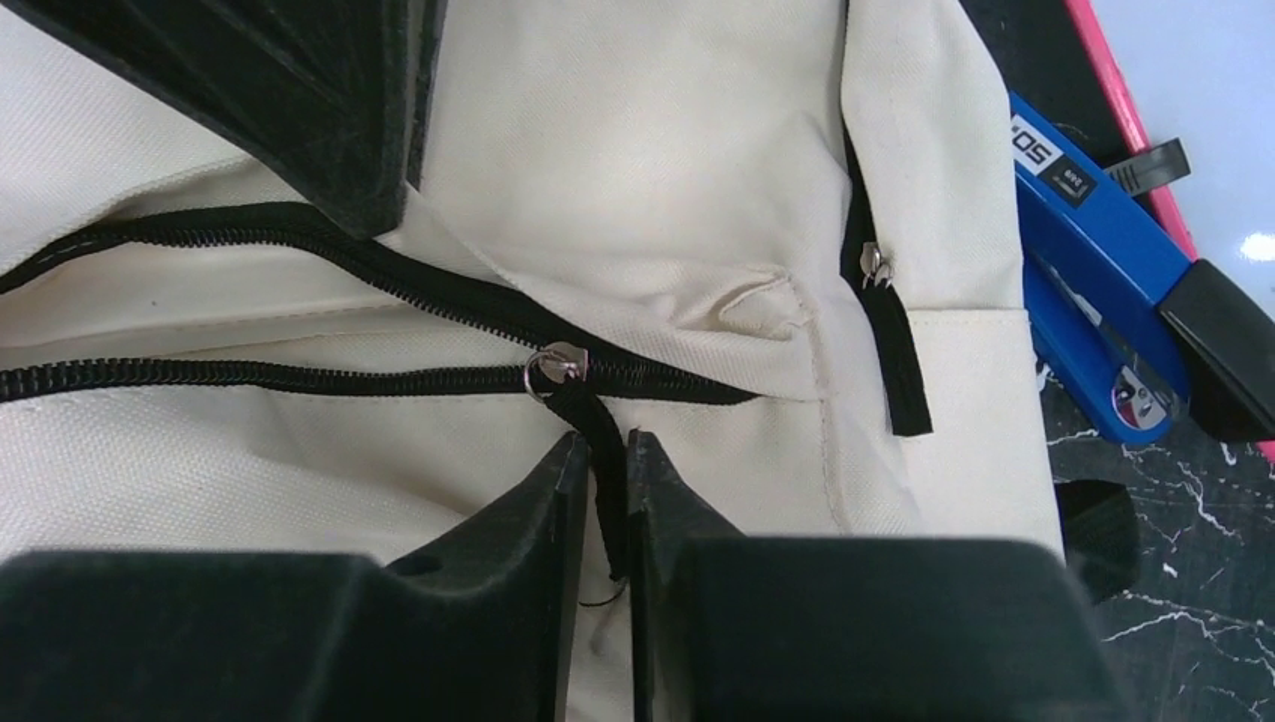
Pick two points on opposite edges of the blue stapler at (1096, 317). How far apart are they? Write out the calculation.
Physical span ≈ 6.0 cm
Edges: (1053, 367), (1167, 237)
Apparent span = √((1167 − 1053)² + (367 − 237)²) = 173 px
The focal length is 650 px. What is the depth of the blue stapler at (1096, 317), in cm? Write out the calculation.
Depth = focal length × physical span / apparent span = 650 × 6.0 / 173 = 22.5 cm
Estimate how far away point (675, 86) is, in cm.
18.8
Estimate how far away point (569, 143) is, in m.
0.181
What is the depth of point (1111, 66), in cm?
21.9
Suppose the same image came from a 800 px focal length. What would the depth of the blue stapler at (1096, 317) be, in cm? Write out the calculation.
Depth = focal length × physical span / apparent span = 800 × 6.0 / 173 = 27.7 cm
